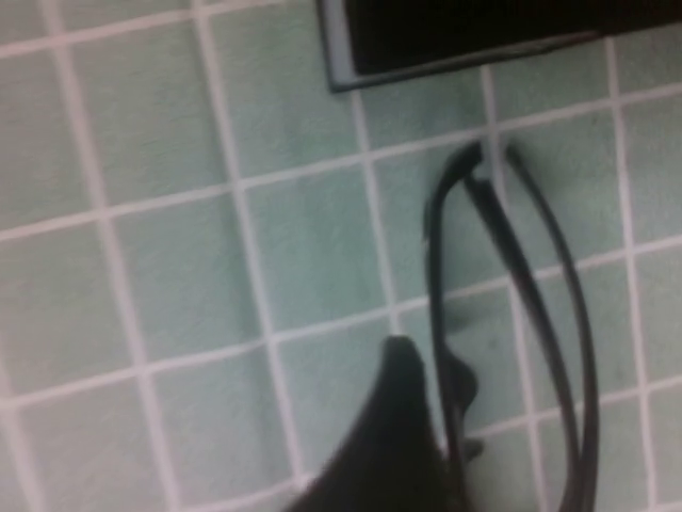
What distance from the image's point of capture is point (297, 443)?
208mm

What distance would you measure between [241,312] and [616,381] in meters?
0.13

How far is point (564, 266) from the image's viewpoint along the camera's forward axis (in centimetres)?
21.2

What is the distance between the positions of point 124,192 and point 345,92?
0.07 meters

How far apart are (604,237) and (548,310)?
30 millimetres

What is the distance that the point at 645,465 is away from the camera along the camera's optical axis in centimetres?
22.9

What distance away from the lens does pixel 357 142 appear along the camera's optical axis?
0.645ft

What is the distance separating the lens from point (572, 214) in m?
0.21

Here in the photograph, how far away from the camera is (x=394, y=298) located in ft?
0.67

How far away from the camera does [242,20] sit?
0.19 meters

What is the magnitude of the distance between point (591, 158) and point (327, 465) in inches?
6.91

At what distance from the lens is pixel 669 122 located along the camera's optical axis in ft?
0.69

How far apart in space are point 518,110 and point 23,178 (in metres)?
0.15

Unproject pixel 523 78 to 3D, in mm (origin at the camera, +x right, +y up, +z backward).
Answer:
(57, 59, -202)

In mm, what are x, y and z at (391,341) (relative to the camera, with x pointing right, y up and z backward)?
(17, -23, -207)

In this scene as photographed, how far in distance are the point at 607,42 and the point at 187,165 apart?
5.34 inches

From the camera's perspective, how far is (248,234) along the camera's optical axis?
0.20 meters

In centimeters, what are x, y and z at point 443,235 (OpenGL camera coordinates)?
(3.3, 1.1, -20.5)
